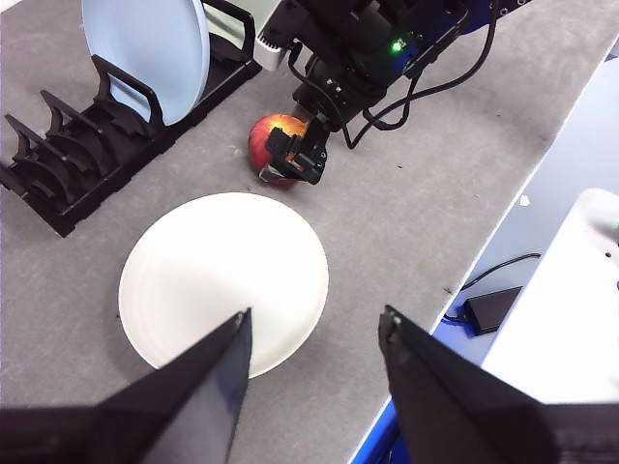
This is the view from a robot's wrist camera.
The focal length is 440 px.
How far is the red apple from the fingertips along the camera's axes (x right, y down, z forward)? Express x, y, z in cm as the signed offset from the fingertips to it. (-6.1, -12.2, 33.7)
